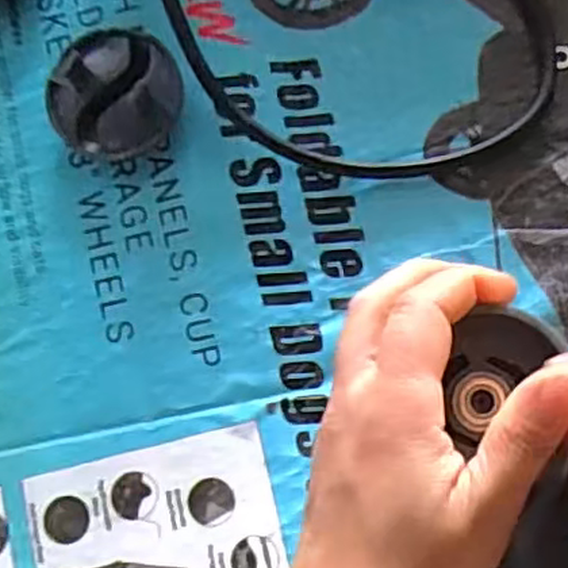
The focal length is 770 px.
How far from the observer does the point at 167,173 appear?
1.147 ft

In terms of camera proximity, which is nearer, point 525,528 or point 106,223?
point 525,528

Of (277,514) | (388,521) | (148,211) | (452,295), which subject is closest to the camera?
(388,521)

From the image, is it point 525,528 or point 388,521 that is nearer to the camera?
point 388,521

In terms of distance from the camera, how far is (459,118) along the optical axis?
0.343 m

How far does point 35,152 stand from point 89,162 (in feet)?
0.085

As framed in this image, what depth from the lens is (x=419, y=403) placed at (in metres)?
0.236

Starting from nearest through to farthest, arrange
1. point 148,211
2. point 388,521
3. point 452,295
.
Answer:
point 388,521 → point 452,295 → point 148,211

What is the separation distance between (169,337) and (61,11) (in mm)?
161

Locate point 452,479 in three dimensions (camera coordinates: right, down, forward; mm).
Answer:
(52, 61, 232)

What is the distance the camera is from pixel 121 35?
1.172 ft

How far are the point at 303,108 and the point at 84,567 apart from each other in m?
0.214

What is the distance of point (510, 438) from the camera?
0.226 metres

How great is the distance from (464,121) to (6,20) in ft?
0.697

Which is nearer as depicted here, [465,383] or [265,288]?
[465,383]

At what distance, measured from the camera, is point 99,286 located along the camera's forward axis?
13.36 inches

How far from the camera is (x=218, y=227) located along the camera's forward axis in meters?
0.341

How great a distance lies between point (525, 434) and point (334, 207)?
0.483 ft

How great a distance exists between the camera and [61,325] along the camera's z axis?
337mm

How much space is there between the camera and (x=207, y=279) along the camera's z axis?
337mm

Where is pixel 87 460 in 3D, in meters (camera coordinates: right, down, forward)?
(-0.081, 0.074, 0.320)

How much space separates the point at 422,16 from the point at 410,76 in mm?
29

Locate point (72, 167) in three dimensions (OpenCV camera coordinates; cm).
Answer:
(-9.1, -4.9, 35.5)
